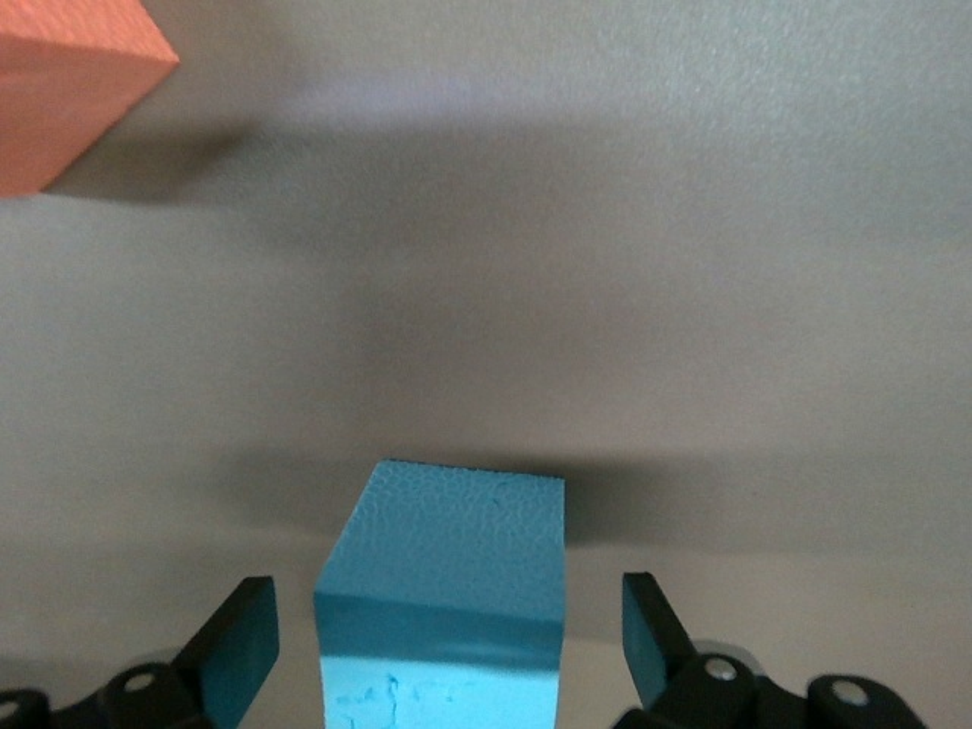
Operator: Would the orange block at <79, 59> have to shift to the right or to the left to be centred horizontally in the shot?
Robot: right
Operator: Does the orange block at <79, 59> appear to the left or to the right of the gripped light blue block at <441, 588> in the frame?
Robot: left
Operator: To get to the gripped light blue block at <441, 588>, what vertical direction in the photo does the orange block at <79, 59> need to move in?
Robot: down
